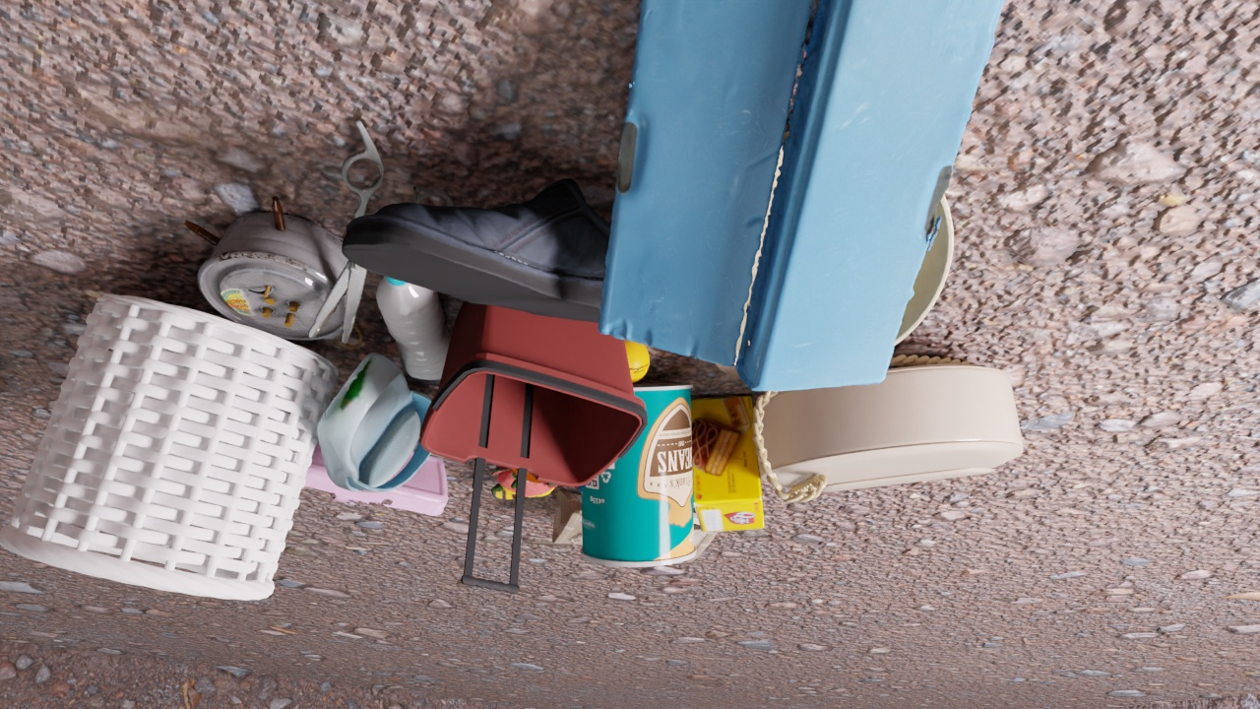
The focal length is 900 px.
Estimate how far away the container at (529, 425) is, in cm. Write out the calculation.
Edges: (513, 309), (513, 591)
Real size ~ 20.4 cm
Size in the image = 591 - 309 = 282 px
Depth = focal length * real size / size in the image = 900 * 20.4 / 282 = 65.1 cm
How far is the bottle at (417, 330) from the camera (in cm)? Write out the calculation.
Edges: (391, 277), (436, 383)
Real size ~ 8.8 cm
Size in the image = sqrt((436 - 391)**2 + (383 - 277)**2) = 115 px
Depth = focal length * real size / size in the image = 900 * 8.8 / 115 = 68.9 cm
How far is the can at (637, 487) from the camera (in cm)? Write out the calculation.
Edges: (637, 386), (640, 567)
Real size ~ 15.5 cm
Size in the image = sqrt((640 - 637)**2 + (567 - 386)**2) = 181 px
Depth = focal length * real size / size in the image = 900 * 15.5 / 181 = 77.1 cm
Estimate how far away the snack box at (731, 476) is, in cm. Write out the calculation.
Edges: (720, 397), (731, 531)
Real size ~ 12.6 cm
Size in the image = sqrt((731 - 720)**2 + (531 - 397)**2) = 134 px
Depth = focal length * real size / size in the image = 900 * 12.6 / 134 = 84.6 cm
